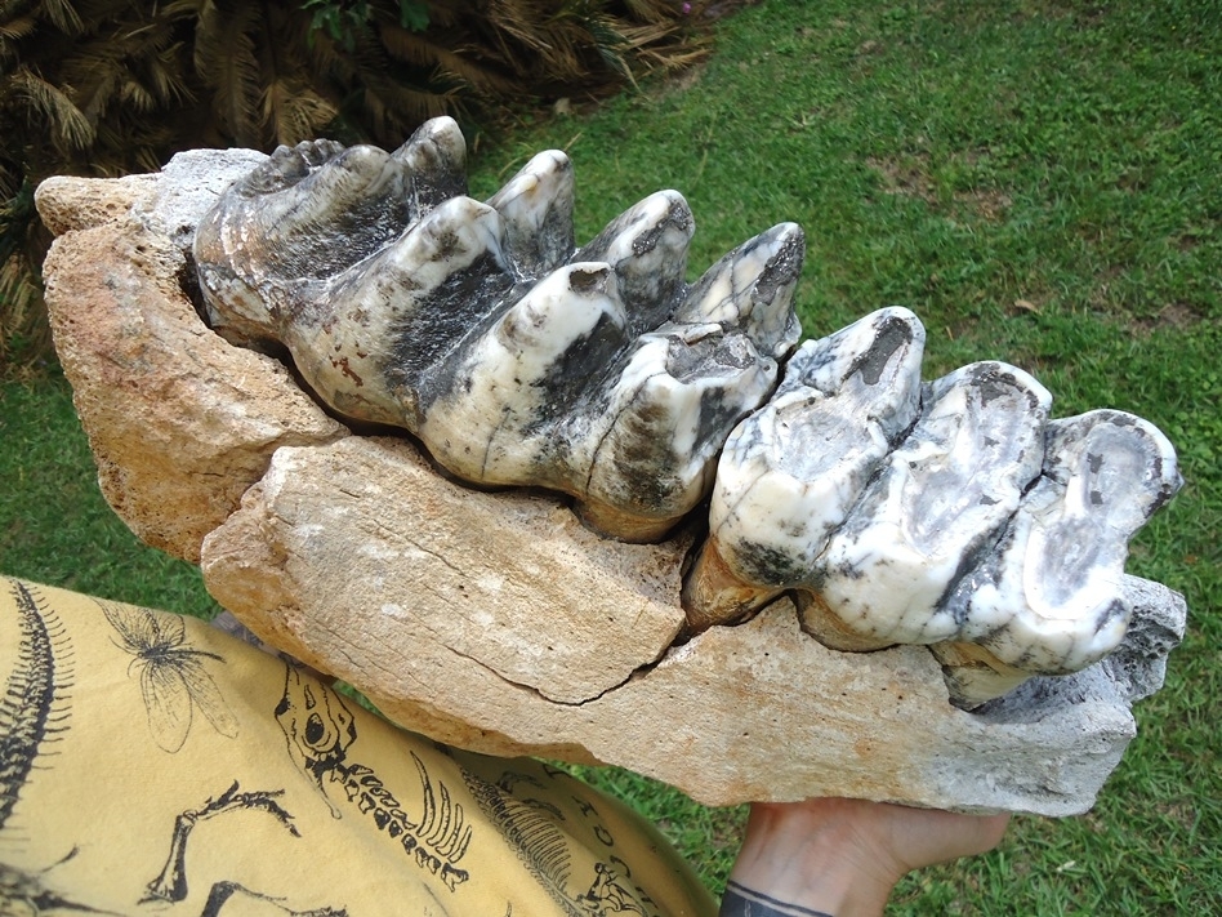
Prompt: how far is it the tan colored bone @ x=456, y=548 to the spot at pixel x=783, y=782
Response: Roughly 0.121 m.

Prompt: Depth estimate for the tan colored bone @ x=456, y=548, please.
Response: Roughly 0.410 m.

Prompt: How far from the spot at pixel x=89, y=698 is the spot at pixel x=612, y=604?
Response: Roughly 0.144 m.

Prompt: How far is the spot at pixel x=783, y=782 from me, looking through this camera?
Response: Roughly 0.425 m.

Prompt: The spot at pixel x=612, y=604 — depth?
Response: Roughly 0.404 m.

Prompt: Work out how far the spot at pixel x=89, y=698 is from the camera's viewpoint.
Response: Roughly 0.373 m.

